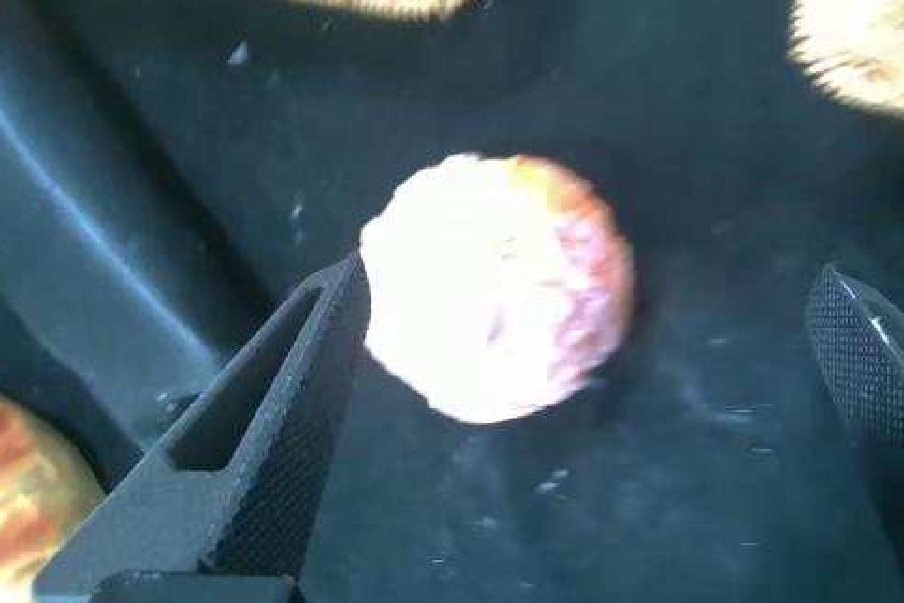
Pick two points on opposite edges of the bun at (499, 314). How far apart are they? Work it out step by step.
Real size ≈ 6.8 cm
Edge pixels: (490, 160), (506, 419)
Apparent size = sqrt((506 - 490)^2 + (419 - 160)^2) = 259 px
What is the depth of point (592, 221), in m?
0.154
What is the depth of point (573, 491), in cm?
20.0
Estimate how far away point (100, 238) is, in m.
0.176
